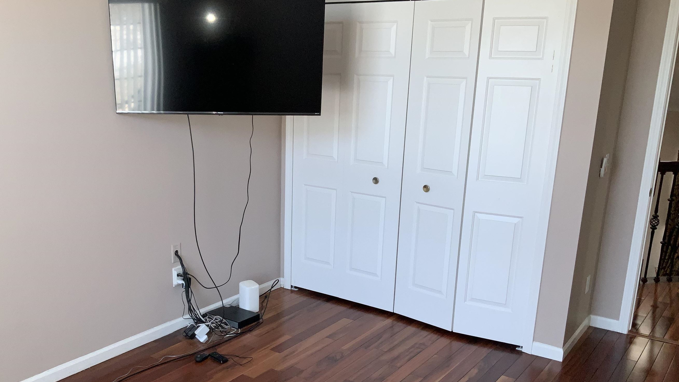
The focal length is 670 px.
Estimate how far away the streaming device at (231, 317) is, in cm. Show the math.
Edge pixels: (203, 314), (259, 317)
Real size ≈ 38.5 cm
Size in the image = √((259 - 203)² + (317 - 314)²) = 56 px
Depth = focal length × real size / size in the image = 670 × 38.5 / 56 = 460.6 cm
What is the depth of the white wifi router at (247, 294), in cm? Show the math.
Edge pixels: (249, 279), (249, 310)
Real size ≈ 21.8 cm
Size in the image = 310 - 279 = 31 px
Depth = focal length × real size / size in the image = 670 × 21.8 / 31 = 471.2 cm
